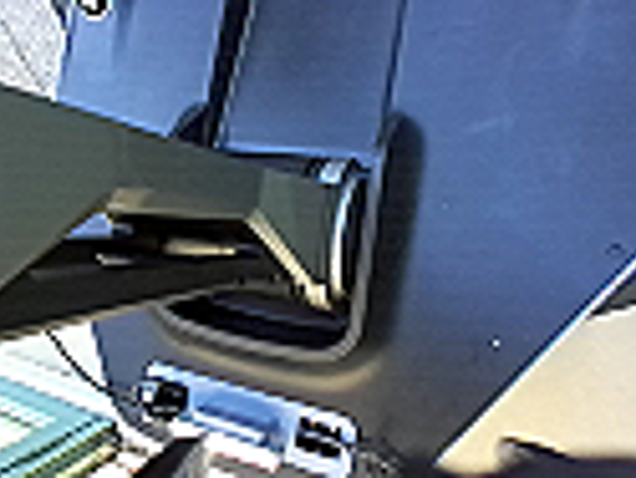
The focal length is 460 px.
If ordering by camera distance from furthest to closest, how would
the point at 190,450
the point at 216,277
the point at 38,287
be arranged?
the point at 216,277 > the point at 38,287 > the point at 190,450

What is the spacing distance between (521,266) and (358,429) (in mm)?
187

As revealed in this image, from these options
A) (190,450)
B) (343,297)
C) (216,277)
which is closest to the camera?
(190,450)

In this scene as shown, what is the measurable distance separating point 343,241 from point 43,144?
227 millimetres

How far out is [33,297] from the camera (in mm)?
146

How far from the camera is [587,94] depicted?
14.52 inches

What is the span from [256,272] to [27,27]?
92.5 cm

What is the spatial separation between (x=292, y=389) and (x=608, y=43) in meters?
0.381

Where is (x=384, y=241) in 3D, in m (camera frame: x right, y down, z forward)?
(0.054, 0.002, 0.387)

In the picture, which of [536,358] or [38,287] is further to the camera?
[536,358]

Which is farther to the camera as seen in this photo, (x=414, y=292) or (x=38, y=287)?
(x=414, y=292)

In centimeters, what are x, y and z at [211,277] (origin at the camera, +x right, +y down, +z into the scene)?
(-5.8, 2.1, 24.3)

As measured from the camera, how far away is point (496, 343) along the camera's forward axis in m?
0.366

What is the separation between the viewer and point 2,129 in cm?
11.3

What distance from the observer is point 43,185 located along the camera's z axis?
13.1 cm

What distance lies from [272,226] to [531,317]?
22.3cm

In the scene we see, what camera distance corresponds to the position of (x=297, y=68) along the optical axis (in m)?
0.466

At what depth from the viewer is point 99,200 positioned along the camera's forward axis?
0.150 m

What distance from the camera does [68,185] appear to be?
13.9 cm

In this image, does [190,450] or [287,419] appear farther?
[287,419]

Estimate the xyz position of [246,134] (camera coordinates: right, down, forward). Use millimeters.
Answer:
(-75, -109, 475)

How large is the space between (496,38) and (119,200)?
0.349m

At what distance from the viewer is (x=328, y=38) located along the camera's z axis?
18.00 inches
